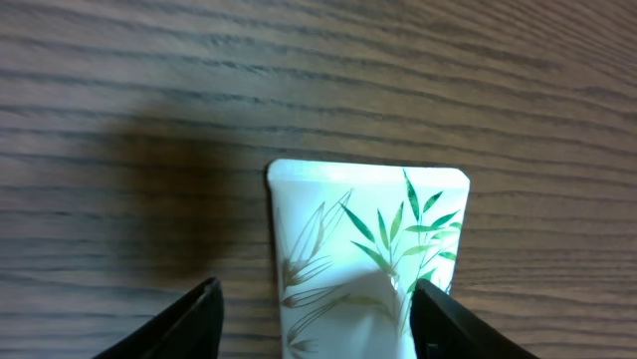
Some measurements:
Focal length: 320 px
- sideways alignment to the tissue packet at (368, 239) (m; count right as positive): 0.021
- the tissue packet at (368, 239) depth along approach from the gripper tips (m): 0.036
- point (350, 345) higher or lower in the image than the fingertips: lower
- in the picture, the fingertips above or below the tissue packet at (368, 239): below
